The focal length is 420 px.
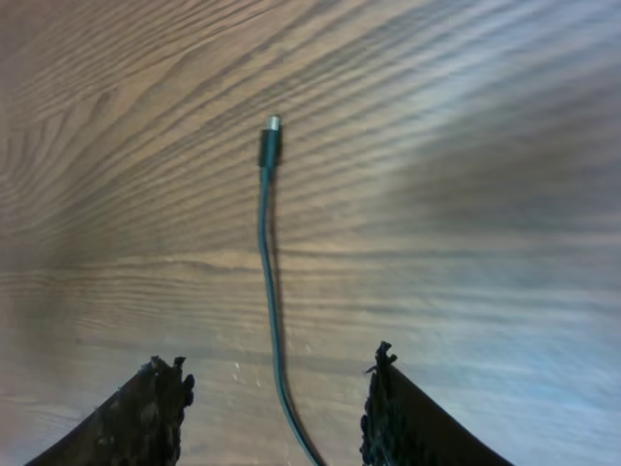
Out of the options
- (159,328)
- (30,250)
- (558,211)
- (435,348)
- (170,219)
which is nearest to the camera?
(558,211)

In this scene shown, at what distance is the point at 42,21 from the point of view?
285 millimetres

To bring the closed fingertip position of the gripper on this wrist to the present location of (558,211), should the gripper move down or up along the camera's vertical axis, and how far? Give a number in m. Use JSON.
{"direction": "up", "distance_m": 0.043}

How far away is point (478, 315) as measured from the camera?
0.20 m

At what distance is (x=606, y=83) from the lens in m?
0.16

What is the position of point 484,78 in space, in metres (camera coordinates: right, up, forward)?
(0.070, 0.063, 0.175)

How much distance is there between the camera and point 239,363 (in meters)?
0.29

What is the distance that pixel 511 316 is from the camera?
198 mm

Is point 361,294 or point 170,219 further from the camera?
point 170,219

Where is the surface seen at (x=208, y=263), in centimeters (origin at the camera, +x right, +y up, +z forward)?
(-6.8, -2.0, 27.7)

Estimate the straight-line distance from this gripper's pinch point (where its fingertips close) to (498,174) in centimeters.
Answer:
13.7

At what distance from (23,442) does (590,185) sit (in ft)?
2.27

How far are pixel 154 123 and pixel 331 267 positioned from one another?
5.77 inches

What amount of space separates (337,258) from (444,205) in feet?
0.21

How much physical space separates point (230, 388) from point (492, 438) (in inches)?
6.81

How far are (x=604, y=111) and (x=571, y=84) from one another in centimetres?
1.5

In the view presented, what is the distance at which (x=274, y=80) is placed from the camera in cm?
21.7

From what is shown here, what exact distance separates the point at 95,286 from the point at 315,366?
0.21m

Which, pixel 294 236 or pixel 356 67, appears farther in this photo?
pixel 294 236

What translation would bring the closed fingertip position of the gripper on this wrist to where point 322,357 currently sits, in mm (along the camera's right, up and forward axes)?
(14, -41, 161)

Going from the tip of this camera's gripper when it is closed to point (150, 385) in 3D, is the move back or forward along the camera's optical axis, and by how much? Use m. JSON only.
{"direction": "back", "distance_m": 0.018}

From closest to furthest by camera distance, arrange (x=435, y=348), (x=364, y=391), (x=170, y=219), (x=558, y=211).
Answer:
(x=558, y=211) → (x=435, y=348) → (x=364, y=391) → (x=170, y=219)

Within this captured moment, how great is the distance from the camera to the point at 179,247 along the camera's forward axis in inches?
11.26

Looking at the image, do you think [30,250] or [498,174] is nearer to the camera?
[498,174]

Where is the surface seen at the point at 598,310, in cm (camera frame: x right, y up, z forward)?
(11.9, -3.2, 18.2)

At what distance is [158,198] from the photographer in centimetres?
28.1

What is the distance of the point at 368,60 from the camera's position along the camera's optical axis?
0.19 m
